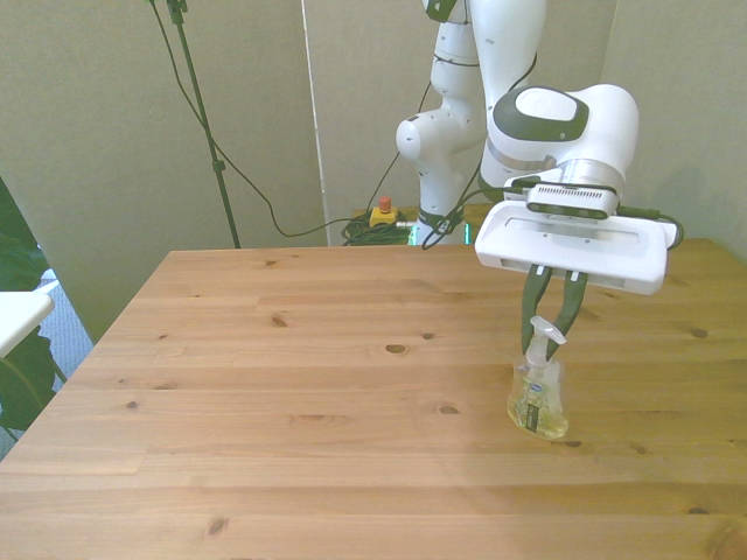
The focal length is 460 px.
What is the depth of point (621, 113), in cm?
53.4
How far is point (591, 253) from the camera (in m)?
0.490
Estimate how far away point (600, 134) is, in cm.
52.6
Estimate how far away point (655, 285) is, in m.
0.460
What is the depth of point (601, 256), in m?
0.484
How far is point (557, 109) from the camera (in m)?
0.528
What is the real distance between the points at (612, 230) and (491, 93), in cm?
31.1
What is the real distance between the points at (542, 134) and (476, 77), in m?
0.218
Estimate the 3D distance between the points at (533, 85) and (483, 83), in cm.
16.1
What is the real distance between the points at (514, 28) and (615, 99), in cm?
19.3
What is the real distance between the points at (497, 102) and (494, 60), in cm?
15.3
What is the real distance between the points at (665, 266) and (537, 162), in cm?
19.3
